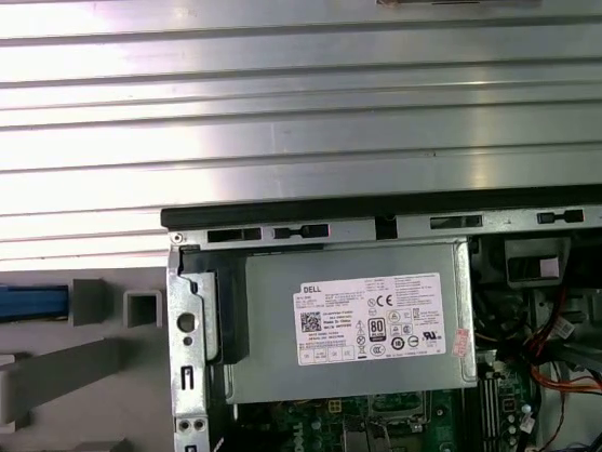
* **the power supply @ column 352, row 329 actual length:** 11.6 cm
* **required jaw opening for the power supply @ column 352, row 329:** 7.5 cm
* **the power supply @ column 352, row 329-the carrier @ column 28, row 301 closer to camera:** the power supply
